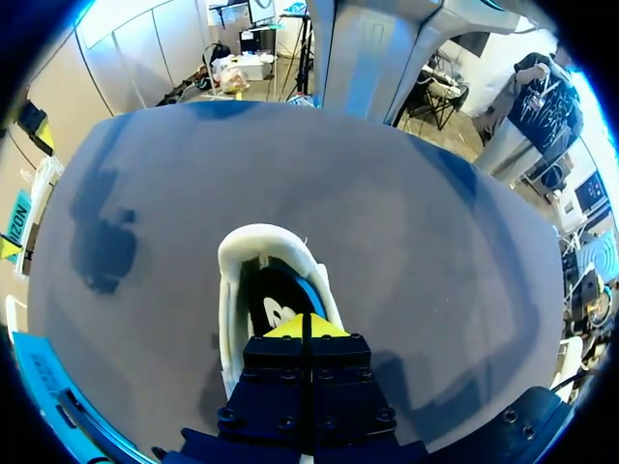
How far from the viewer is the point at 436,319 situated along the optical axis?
0.638ft

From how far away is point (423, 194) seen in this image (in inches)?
10.09

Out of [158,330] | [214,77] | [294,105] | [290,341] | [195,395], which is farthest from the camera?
[214,77]

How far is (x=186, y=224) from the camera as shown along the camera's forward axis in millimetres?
220

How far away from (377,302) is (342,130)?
25.6 cm

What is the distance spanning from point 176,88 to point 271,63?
1.12 meters

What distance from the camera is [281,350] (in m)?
0.07

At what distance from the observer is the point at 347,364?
0.227 ft

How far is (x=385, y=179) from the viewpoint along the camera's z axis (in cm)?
26.0

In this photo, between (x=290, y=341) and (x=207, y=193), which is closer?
(x=290, y=341)

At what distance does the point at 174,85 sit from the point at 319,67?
2141 mm

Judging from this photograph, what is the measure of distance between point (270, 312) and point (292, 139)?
9.66 inches

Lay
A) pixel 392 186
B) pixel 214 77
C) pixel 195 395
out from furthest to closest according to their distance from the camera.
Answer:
pixel 214 77 > pixel 392 186 > pixel 195 395

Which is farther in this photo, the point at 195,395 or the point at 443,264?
the point at 443,264

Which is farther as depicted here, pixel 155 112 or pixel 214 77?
pixel 214 77

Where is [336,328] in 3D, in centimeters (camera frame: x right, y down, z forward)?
(1.4, 4.5, 9.2)

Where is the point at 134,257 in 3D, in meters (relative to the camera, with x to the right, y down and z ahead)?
(-0.229, 0.028, 0.198)

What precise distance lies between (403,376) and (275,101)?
1924 mm

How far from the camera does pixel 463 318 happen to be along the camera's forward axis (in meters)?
0.19

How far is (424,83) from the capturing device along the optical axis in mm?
1185

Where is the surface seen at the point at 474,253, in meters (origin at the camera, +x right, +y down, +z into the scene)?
(0.247, 0.025, 0.228)

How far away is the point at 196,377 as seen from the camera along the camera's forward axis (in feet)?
0.52

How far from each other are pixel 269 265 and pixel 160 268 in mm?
182
